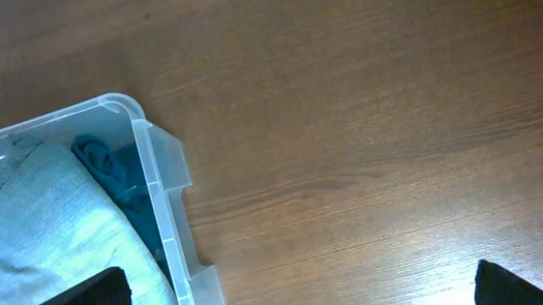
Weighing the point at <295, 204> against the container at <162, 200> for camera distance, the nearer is the container at <162, 200>.
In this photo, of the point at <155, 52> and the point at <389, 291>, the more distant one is the point at <155, 52>.
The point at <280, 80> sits 42.9 centimeters from the camera.
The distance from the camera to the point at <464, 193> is 38.9 centimeters.
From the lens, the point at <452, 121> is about 39.9 centimeters away.
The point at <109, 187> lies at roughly 34.4 centimeters from the camera.
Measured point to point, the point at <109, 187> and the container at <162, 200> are 8.1 centimeters apart.
